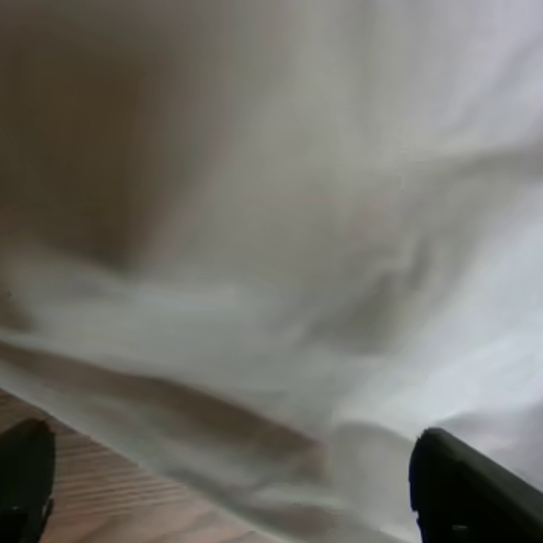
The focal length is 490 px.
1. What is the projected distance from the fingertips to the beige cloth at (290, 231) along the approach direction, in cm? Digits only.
6
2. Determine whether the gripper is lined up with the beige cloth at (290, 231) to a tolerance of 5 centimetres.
yes
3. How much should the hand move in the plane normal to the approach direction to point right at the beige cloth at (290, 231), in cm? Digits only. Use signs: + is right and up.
(2, 2)
